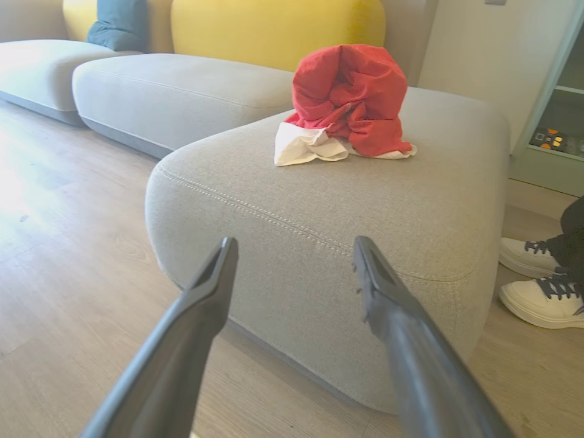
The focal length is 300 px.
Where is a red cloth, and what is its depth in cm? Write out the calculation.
Pixel: (350, 87)
Edges: (294, 105), (403, 97)
Apparent span = sqrt((403 - 294)**2 + (105 - 97)**2) = 109 px
True span ~ 17.3 cm
Distance from the camera = focal length * true span / apparent span = 300 * 17.3 / 109 = 47.6 cm
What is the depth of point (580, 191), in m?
1.285
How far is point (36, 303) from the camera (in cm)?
65.1
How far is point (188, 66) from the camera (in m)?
1.180
